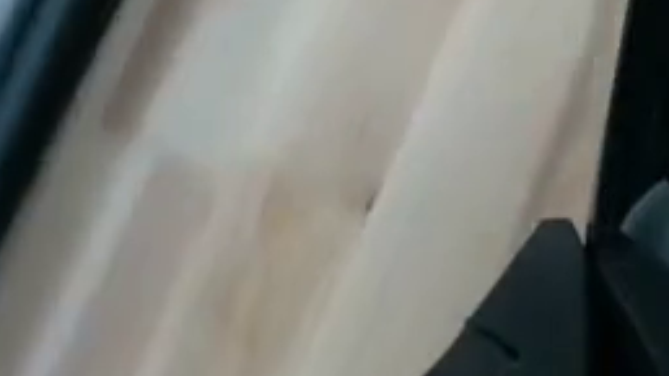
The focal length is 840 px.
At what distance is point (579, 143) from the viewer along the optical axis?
20.4 cm

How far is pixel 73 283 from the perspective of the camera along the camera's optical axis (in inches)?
10.03

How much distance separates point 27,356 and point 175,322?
45mm

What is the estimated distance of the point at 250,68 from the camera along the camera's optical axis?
0.240 metres

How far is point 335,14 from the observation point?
0.761ft

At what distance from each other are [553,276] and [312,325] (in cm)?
14.6

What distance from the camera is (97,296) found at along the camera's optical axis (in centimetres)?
25.2

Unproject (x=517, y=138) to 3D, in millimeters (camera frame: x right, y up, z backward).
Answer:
(47, 12, -210)

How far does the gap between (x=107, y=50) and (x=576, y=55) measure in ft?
0.443

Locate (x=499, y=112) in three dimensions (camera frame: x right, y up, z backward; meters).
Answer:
(0.042, 0.019, -0.213)

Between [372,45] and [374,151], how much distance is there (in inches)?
1.14

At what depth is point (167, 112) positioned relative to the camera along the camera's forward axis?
0.815 ft

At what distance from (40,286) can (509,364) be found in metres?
0.212

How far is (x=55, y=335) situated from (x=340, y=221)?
0.087 m

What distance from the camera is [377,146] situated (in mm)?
224

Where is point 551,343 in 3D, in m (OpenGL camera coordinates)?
(0.019, -0.013, -0.071)

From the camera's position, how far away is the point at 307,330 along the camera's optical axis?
22.8cm

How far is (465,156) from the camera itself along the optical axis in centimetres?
21.5
